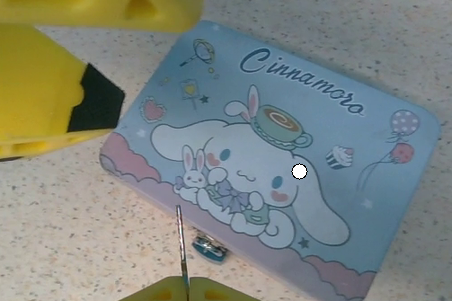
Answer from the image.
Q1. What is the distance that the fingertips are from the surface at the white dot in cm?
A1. 13.4 cm

